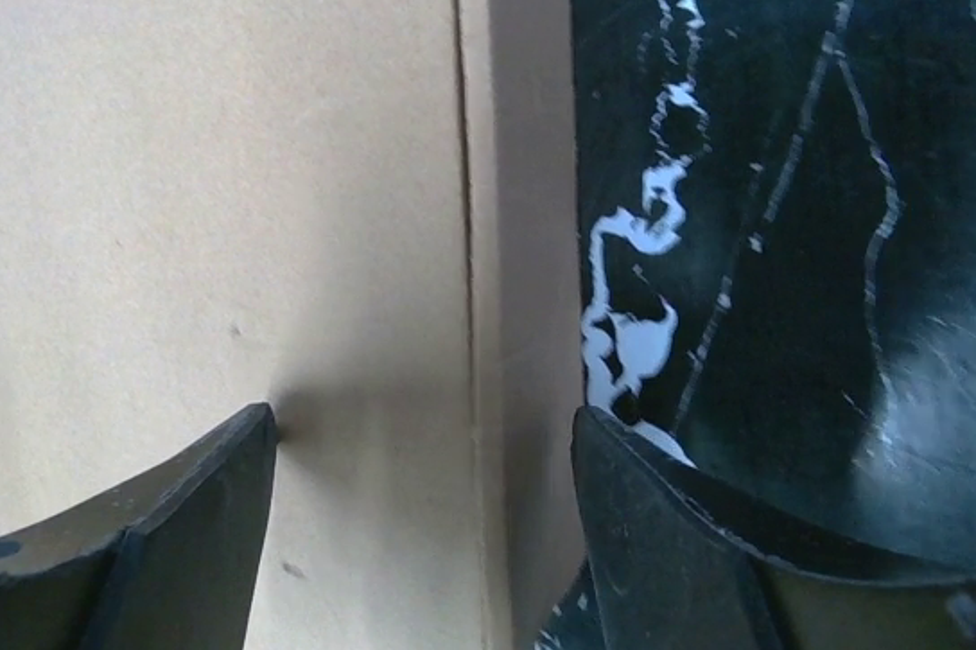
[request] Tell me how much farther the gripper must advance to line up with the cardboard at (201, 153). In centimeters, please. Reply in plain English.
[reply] The approach-axis offset between the TCP and the cardboard at (201, 153) is 4.5 centimeters.
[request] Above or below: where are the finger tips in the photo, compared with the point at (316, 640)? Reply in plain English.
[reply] In the photo, the finger tips are above the point at (316, 640).
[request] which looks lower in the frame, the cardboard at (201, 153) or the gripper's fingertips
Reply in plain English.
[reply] The gripper's fingertips are lower in the frame.
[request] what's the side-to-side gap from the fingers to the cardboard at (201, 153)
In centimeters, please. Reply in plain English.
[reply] Compared with the fingertips, the cardboard at (201, 153) sits off to the side by 4.7 centimeters left.
